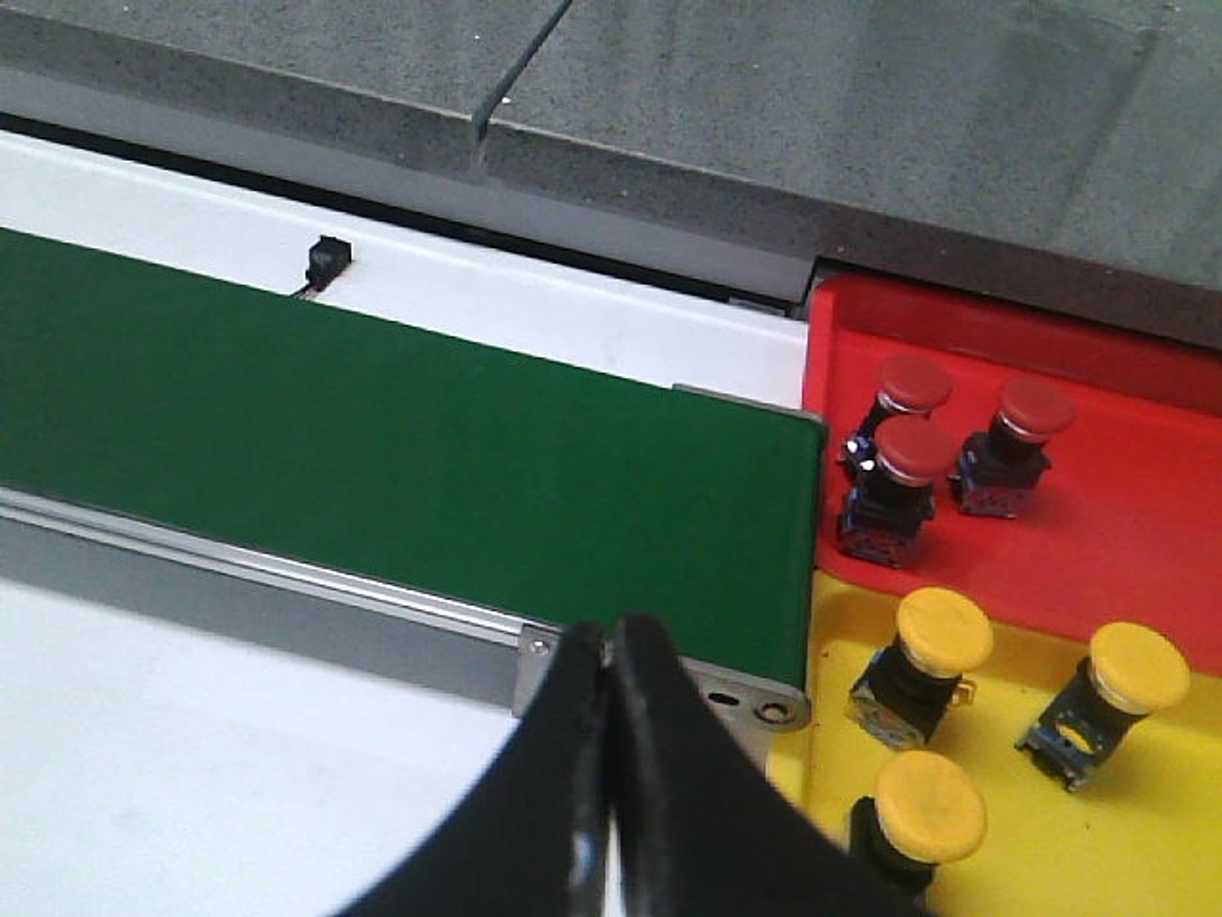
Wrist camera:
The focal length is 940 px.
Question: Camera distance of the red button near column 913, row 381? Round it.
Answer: 19 inches

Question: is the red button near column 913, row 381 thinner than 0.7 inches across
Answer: no

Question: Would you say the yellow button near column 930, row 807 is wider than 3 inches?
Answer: no

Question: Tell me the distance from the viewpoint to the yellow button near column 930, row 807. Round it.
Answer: 13 inches

